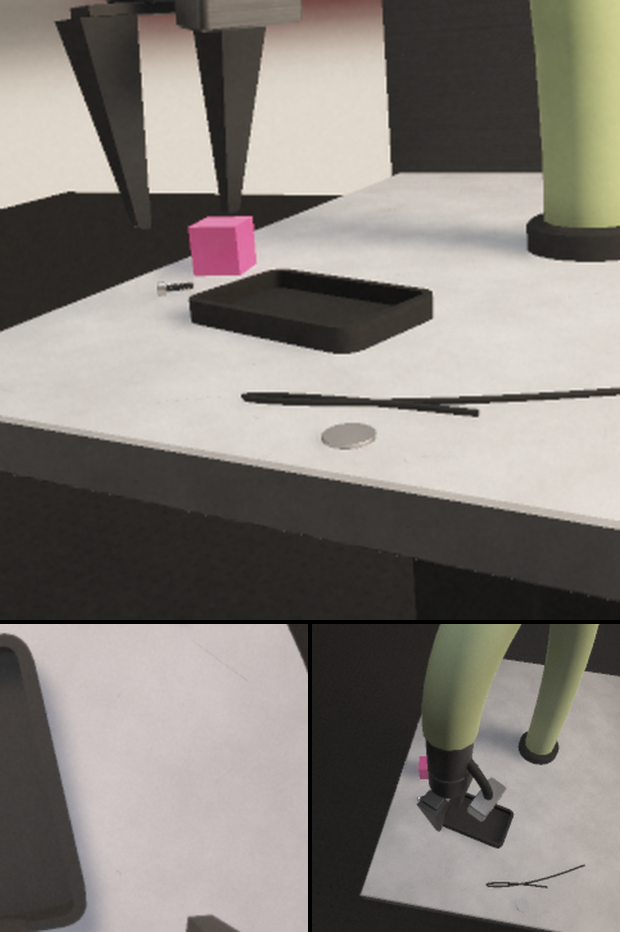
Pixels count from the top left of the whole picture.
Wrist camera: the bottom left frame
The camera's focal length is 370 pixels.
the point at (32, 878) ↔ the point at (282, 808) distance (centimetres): 13
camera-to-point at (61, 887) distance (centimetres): 16
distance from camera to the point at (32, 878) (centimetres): 16
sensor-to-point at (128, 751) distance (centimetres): 16
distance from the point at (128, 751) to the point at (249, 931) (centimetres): 12
